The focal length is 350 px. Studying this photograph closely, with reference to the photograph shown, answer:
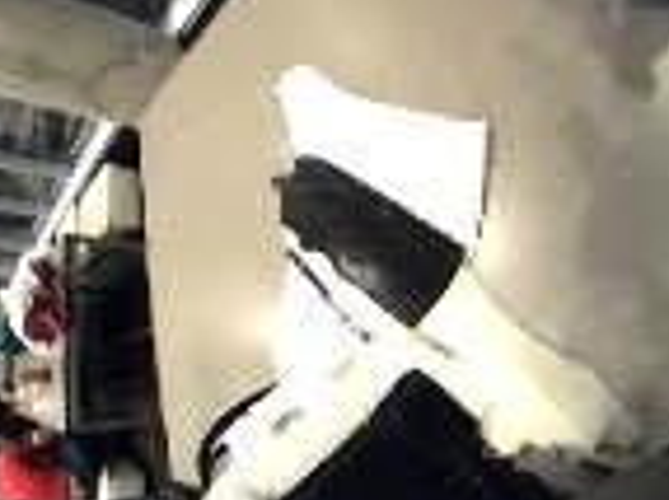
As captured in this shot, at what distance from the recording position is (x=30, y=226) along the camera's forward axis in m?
3.66

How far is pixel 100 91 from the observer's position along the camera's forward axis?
4.356ft

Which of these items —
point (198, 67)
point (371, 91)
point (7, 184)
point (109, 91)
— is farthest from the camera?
point (7, 184)

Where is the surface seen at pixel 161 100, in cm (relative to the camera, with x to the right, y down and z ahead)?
(-44.8, -40.3, 82.3)

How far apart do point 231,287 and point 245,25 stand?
52.2 centimetres

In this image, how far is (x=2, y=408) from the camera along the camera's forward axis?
6.331 feet

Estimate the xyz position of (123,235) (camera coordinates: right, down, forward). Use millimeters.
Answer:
(-1290, -47, 1974)

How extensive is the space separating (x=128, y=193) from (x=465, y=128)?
83.49 inches

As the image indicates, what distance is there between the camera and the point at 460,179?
0.38 m

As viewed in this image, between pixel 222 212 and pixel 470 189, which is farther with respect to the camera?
pixel 222 212

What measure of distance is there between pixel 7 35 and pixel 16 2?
17.0 cm

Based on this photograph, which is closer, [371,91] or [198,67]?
[371,91]

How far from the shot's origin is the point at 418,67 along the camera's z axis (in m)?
0.42

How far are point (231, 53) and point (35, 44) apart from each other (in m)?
1.18

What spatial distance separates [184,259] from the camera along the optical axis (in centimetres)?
68.2

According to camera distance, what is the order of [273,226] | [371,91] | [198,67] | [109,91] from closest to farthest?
[371,91], [273,226], [198,67], [109,91]

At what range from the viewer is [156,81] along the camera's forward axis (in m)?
1.50

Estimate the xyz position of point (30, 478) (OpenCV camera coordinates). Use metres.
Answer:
(-1.337, 1.310, 1.237)

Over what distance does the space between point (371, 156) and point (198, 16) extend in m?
1.88

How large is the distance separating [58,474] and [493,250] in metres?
2.21

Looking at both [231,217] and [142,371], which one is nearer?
[231,217]

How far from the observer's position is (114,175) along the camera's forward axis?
6.279 ft

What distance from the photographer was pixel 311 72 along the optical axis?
506 millimetres
